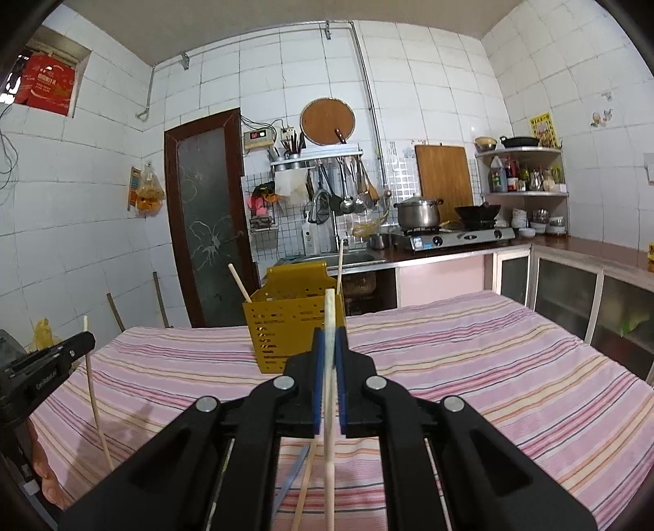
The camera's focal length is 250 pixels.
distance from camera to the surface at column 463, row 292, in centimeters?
124.2 centimeters.
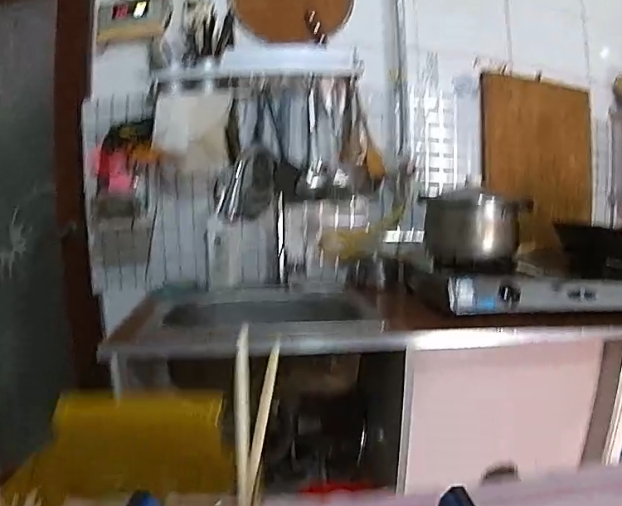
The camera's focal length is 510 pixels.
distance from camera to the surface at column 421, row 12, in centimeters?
149.3 centimeters.
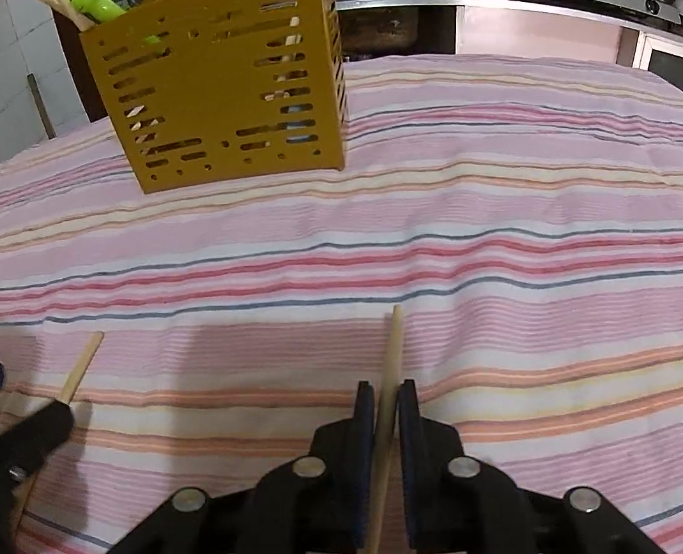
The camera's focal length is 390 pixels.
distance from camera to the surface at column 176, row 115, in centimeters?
21.6 centimeters.
